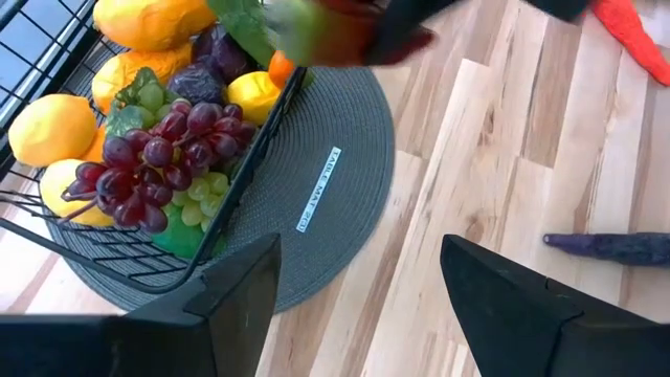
Input: Would it be false to say the yellow lemon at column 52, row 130 is to the right of the aubergine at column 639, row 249 from the camera's view?
Output: Yes
Input: After mirroring the image horizontally, which of the two has the larger x coordinate, the aubergine or the yellow lemon?
Output: The yellow lemon
Input: If your eyes travel down the frame, which of the yellow lemon or the aubergine is the final one they meet?
Output: The aubergine
Input: If y increases upward from the bottom of the image, is the y of the aubergine minus the y of the yellow lemon negative or positive?
Output: Negative
